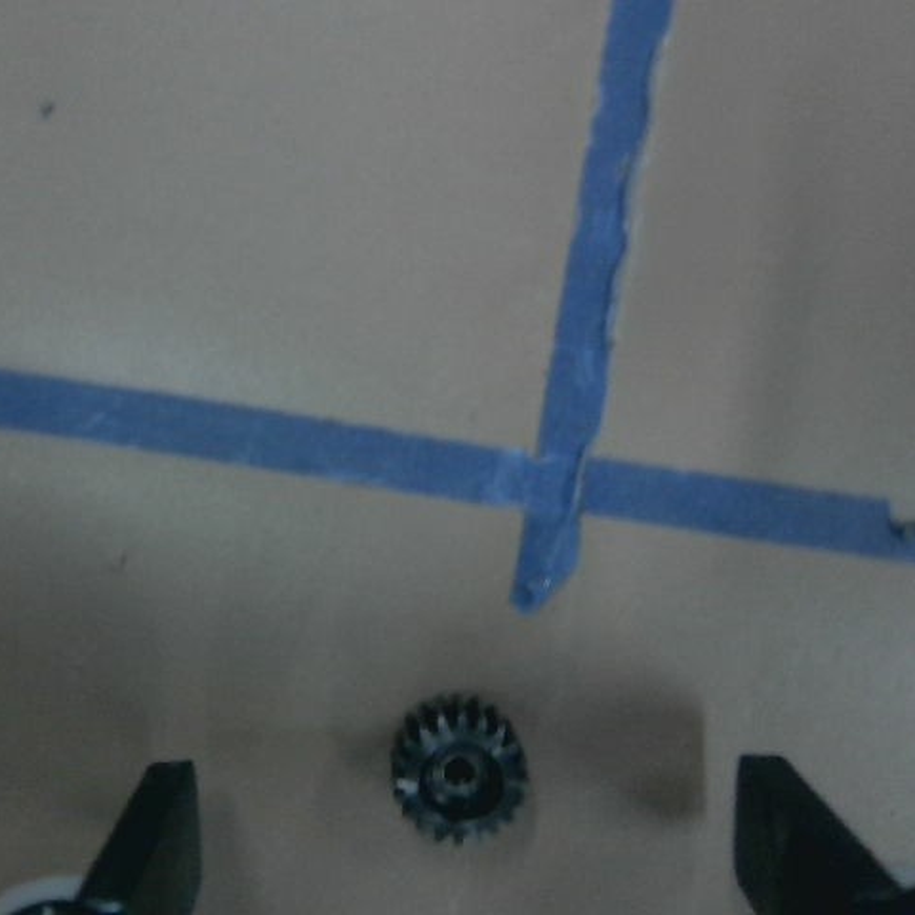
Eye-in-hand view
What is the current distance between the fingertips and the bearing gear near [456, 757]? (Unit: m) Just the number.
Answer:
0.014
